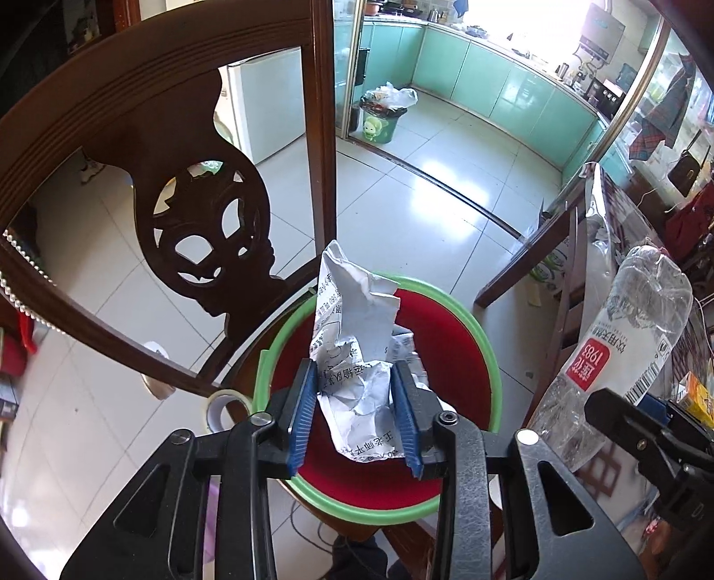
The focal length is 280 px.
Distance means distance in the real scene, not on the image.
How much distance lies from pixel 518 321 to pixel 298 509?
3.683ft

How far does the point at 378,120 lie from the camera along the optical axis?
4.433 feet

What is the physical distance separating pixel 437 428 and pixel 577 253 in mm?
487

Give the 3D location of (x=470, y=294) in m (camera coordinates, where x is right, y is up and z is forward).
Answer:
(0.494, -0.003, 1.077)

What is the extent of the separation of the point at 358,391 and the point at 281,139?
1568 millimetres

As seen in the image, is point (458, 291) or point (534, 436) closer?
point (534, 436)

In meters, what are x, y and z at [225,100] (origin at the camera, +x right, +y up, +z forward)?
(-0.587, 0.894, 0.934)

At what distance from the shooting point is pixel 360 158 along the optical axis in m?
1.41

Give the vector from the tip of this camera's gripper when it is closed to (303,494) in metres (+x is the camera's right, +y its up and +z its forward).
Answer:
(-0.041, -0.135, 0.054)

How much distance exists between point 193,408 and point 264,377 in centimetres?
78.3

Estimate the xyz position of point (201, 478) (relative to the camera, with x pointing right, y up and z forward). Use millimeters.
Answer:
(-44, -54, 57)

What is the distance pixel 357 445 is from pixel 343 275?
7.4 cm

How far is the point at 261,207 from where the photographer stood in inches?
12.38

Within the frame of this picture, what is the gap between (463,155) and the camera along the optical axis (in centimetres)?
158.0

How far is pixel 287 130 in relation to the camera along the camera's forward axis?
1.32 meters

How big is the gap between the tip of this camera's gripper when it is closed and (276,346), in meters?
0.14

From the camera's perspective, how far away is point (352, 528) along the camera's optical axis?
32.5cm

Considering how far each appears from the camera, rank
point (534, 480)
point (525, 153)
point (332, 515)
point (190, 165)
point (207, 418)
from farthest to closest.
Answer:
point (525, 153), point (207, 418), point (190, 165), point (332, 515), point (534, 480)

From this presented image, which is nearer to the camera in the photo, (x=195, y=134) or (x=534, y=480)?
(x=534, y=480)

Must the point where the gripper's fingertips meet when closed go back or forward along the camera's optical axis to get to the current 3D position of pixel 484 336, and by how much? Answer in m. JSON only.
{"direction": "forward", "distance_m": 0.136}

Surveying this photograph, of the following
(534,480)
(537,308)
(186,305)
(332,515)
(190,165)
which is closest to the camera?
(534,480)

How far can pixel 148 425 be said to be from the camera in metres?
0.71

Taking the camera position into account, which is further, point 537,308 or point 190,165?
point 537,308

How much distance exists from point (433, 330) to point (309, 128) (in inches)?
11.58

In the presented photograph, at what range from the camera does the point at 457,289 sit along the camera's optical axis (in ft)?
3.54

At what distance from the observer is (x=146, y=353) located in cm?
25.6

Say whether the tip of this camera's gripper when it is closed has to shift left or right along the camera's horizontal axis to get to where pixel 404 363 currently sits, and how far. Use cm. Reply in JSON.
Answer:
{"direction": "right", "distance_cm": 2.2}
